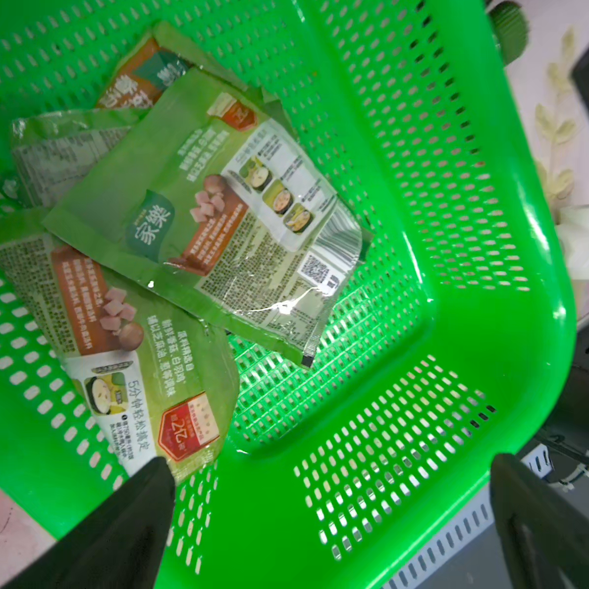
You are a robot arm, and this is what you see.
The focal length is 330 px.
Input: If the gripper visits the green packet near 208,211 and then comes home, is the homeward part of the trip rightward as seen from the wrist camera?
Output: yes
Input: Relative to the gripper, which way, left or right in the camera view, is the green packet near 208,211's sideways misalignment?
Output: left
